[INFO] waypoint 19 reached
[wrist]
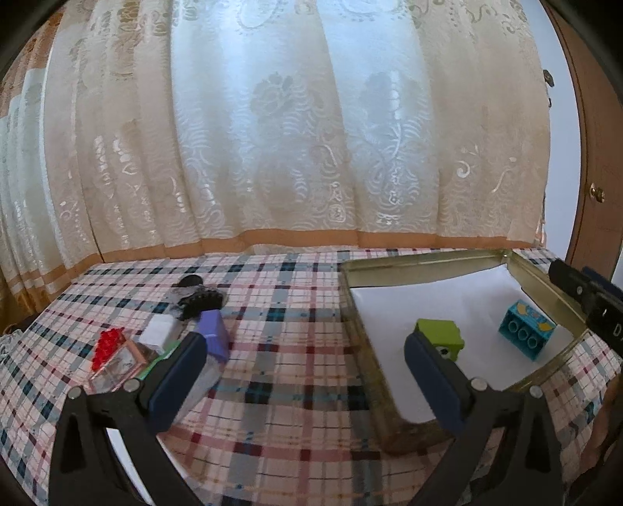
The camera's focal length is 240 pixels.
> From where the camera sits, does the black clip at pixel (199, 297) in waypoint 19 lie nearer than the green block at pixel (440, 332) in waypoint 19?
no
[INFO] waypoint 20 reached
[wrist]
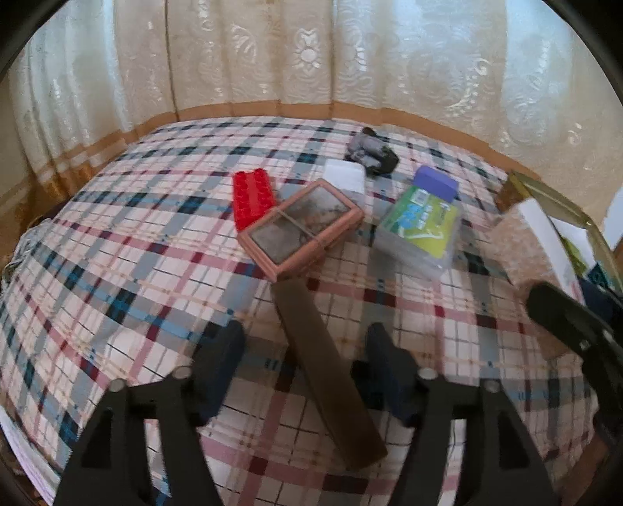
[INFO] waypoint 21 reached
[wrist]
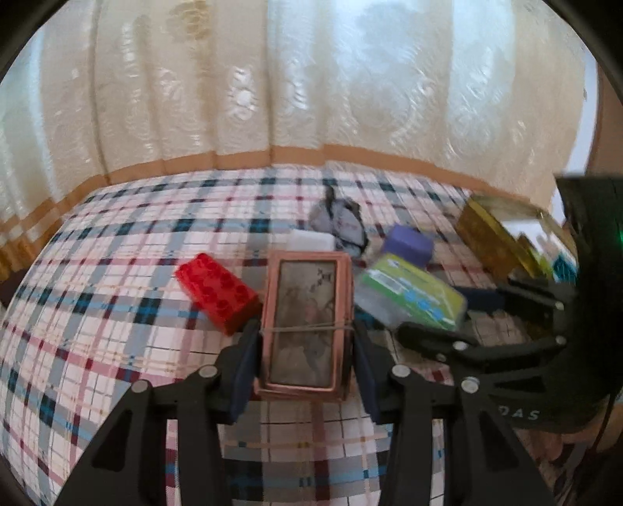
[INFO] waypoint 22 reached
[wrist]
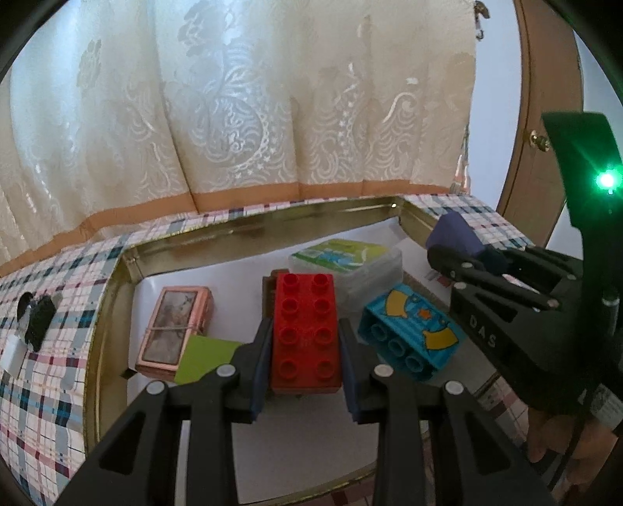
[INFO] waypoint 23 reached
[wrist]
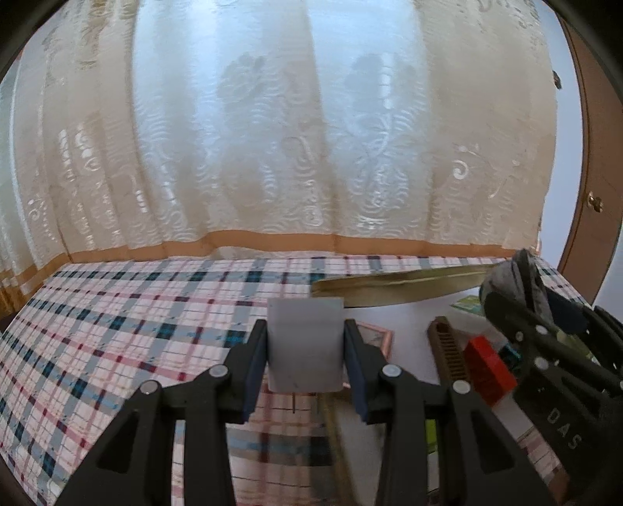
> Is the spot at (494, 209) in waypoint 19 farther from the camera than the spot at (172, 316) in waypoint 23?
yes
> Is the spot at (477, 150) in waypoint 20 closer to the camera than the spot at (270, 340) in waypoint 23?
no
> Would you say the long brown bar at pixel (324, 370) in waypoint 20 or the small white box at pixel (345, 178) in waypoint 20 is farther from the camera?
the small white box
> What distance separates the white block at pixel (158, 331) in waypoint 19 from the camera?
~21.1 centimeters
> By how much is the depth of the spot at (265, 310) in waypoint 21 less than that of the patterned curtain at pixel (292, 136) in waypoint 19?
20.8 centimeters
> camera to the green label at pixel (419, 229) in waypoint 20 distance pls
~14.1 centimeters
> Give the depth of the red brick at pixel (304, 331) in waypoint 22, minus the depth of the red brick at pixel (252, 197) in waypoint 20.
-6.1 centimeters
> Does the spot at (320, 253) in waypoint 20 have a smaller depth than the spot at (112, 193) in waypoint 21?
yes
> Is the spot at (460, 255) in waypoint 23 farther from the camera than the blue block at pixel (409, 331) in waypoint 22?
yes
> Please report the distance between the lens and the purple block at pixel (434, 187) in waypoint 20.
~16.8 centimeters
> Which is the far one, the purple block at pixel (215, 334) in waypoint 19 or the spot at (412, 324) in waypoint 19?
the spot at (412, 324) in waypoint 19
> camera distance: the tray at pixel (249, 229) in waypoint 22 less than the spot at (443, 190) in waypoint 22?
yes
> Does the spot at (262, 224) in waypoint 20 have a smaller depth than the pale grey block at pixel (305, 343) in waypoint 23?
no
